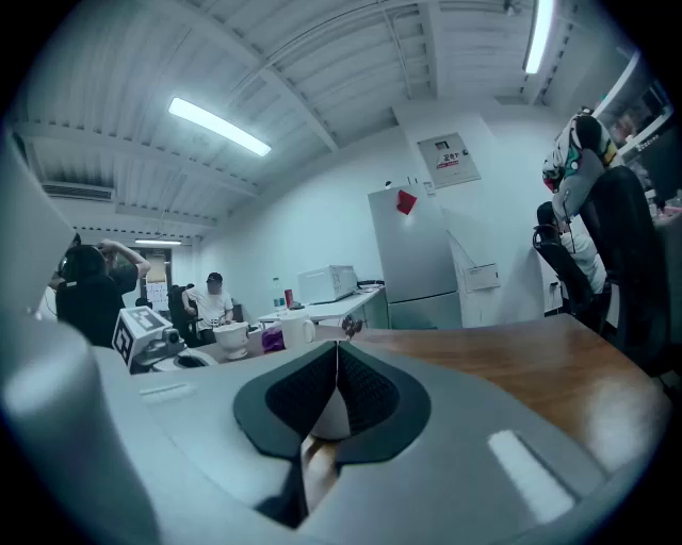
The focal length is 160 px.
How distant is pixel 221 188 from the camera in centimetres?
237.2

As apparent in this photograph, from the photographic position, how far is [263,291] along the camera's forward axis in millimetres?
2469

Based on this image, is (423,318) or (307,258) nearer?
(423,318)

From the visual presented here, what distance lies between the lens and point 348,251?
180.5 cm

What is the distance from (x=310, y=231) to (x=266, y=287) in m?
1.18

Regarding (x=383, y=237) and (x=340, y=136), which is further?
(x=340, y=136)

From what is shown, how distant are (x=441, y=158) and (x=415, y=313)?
1445 mm

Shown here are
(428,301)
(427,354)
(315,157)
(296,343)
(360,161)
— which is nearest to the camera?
(427,354)

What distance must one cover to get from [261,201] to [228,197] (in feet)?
2.82

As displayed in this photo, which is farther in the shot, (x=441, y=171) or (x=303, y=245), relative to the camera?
(x=303, y=245)

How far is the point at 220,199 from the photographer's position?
2635mm

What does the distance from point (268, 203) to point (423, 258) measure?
98.59 inches

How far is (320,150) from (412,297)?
7.568ft

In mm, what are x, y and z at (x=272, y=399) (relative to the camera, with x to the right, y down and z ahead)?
(-31, 60, 58)

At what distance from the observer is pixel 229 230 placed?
3.04m

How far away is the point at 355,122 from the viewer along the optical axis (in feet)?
5.54

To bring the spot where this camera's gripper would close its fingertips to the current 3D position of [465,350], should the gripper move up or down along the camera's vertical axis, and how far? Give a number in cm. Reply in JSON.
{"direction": "down", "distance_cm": 9.8}

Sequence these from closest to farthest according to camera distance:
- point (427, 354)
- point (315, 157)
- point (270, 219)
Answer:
point (427, 354), point (315, 157), point (270, 219)

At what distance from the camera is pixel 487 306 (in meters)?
1.07

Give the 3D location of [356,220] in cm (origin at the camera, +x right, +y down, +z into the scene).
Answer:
(17.2, -53.2, 176.4)

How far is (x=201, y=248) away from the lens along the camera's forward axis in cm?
384.0

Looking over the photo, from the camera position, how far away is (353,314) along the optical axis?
1.75 metres

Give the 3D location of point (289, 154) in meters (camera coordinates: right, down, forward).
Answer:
(-0.765, -1.677, 2.036)

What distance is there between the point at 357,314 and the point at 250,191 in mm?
2662

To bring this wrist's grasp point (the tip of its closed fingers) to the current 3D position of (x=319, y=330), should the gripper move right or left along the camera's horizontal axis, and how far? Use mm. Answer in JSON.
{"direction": "left", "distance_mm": 73}

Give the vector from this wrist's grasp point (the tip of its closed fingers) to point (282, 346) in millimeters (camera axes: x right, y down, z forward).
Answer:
(-164, 178, 324)

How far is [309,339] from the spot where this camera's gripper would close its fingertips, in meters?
0.33
